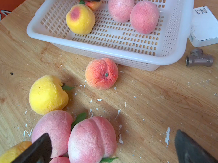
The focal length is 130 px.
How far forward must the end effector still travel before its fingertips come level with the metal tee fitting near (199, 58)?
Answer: 19.7 cm.
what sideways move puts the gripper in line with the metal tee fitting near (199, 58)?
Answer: 18.5 cm right.
